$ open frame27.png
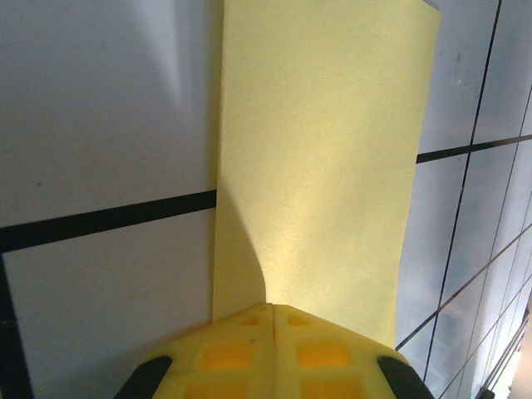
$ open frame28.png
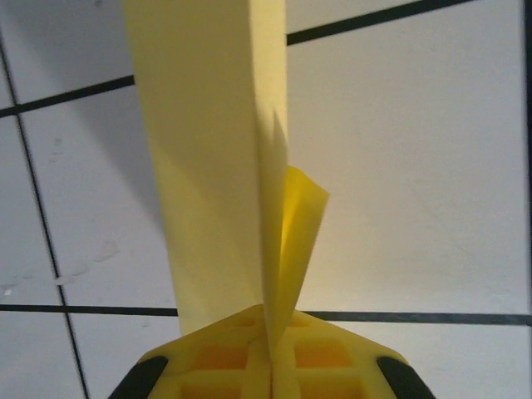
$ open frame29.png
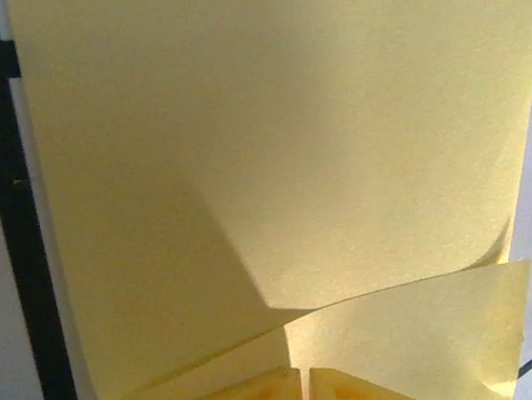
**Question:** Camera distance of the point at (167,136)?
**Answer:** 6.9 centimeters.

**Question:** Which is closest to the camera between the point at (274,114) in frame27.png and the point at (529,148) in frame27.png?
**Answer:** The point at (274,114) in frame27.png.

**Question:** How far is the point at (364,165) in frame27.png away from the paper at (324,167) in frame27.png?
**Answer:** 2.1 centimeters.

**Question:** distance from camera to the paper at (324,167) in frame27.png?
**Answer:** 9.6 centimeters.

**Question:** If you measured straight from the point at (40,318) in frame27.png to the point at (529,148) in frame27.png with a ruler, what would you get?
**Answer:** 33.6 centimeters.

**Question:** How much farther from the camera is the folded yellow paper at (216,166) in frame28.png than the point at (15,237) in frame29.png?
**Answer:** 6.4 centimeters.

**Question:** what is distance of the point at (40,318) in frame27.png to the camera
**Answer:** 5.5 centimeters.

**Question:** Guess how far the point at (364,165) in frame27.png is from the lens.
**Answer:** 10.9 centimeters.

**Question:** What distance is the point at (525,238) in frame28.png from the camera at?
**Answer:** 10.0 centimeters.

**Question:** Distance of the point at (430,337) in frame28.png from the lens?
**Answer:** 11.4 centimeters.

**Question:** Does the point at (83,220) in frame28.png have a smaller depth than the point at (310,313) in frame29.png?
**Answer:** No.

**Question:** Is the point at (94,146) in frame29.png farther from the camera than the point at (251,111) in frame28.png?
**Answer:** No.

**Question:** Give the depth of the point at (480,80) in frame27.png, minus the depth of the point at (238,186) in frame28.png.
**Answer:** 3.6 centimeters.

